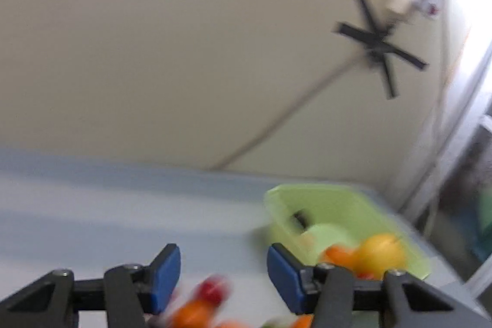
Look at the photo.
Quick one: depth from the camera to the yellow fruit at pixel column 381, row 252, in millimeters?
I'd estimate 312 mm.
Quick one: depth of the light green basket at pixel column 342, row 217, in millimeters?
I'd estimate 425 mm.
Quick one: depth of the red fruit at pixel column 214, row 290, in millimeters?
I'd estimate 241 mm.
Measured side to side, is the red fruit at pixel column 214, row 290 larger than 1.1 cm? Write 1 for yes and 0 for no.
1
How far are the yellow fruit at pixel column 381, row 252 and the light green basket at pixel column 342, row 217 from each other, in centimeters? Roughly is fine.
Close to 12 cm.
